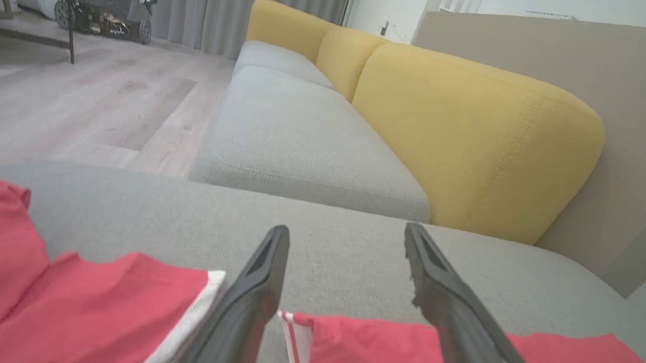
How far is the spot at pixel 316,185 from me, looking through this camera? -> The camera is 621 millimetres from the spot at pixel 316,185.
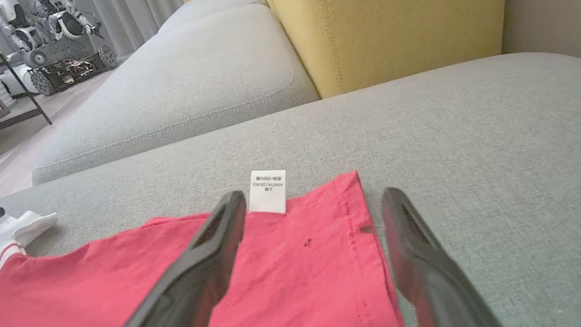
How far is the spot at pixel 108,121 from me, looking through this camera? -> The camera is 656 millimetres from the spot at pixel 108,121.
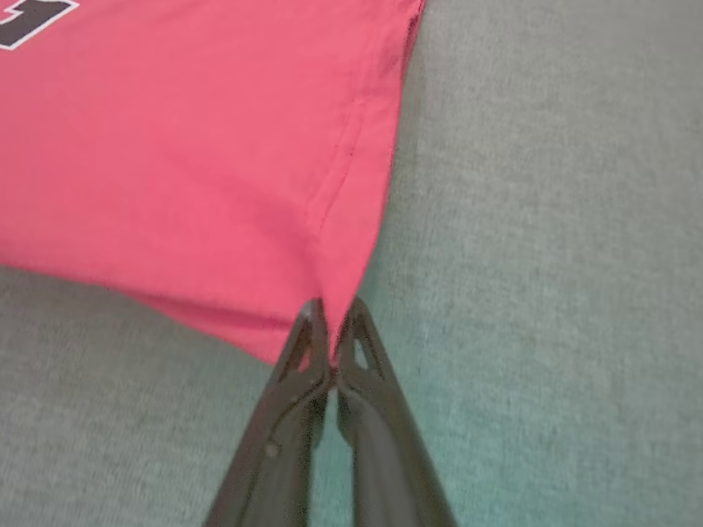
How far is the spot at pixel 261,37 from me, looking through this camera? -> The camera is 190 millimetres from the spot at pixel 261,37.
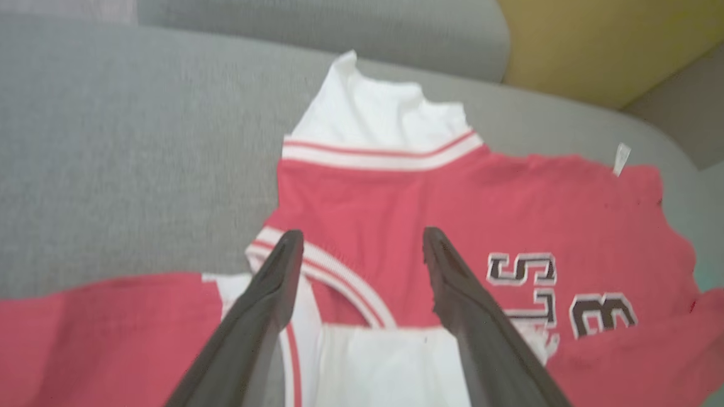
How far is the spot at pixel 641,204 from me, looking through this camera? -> The camera is 330 millimetres from the spot at pixel 641,204.
